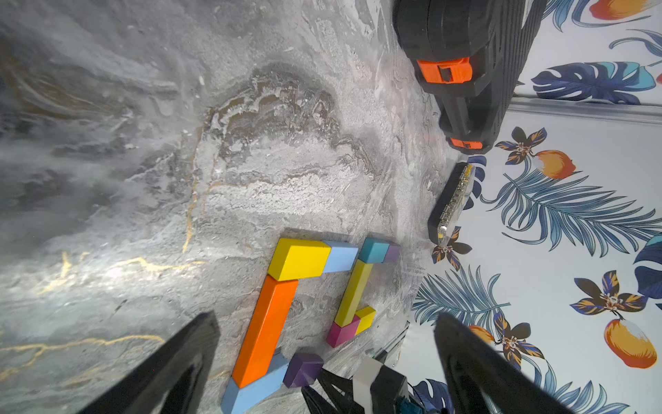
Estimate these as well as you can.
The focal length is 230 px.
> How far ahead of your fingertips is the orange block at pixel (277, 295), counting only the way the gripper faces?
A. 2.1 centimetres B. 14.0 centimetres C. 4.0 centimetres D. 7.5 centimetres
D. 7.5 centimetres
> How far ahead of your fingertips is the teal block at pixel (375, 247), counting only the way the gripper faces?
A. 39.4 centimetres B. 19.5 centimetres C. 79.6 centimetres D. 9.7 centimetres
B. 19.5 centimetres
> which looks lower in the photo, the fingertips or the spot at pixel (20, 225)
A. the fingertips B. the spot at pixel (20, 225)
A. the fingertips
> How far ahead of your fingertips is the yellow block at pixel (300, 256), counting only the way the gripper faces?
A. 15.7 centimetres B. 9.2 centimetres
B. 9.2 centimetres
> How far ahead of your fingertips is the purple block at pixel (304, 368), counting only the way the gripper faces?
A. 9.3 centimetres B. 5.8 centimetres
A. 9.3 centimetres
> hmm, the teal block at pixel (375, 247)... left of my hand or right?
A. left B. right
B. right
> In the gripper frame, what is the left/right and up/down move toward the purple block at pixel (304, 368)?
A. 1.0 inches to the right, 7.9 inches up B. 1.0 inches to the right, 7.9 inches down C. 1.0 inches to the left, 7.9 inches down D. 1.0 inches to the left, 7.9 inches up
C. 1.0 inches to the left, 7.9 inches down
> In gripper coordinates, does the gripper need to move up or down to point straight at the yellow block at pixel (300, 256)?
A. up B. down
B. down
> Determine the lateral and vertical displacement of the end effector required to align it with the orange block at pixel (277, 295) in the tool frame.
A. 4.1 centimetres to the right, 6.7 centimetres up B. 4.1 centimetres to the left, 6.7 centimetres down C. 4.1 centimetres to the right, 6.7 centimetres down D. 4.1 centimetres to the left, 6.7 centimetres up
B. 4.1 centimetres to the left, 6.7 centimetres down
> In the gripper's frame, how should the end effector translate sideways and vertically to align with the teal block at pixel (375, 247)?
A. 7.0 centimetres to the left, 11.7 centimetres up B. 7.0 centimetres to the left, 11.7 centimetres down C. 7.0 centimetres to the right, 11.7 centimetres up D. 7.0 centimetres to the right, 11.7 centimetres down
D. 7.0 centimetres to the right, 11.7 centimetres down
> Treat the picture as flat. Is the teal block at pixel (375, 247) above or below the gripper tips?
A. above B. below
A. above
